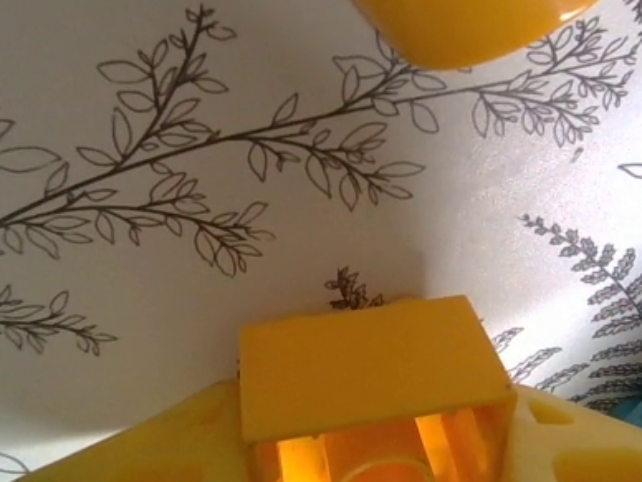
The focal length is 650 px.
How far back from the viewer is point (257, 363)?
8.5cm

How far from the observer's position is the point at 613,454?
7.1 cm

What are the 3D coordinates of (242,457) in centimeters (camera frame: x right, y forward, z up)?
(-0.9, 7.4, -2.4)

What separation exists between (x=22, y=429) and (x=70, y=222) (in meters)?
0.035

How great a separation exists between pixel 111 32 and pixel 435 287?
0.057m

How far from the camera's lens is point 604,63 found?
82mm

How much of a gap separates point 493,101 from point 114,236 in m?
0.051

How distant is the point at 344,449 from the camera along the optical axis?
3.28 inches

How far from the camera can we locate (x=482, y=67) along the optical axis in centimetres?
7.9

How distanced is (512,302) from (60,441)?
7.1 cm

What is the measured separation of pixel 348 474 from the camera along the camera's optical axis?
8.2 cm

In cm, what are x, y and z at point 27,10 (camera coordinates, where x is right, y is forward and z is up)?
(-3.1, 6.7, 2.4)

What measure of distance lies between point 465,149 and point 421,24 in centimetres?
2.5

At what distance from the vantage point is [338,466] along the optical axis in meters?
0.083

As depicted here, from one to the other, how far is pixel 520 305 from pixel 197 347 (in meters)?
0.050

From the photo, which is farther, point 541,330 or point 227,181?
point 541,330

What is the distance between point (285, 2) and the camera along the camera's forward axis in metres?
0.071

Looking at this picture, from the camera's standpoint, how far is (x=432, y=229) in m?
0.091

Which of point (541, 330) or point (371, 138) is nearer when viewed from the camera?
point (371, 138)

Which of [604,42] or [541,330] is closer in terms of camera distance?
[604,42]

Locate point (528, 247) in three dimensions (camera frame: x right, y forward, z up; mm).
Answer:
(31, 96, -1)
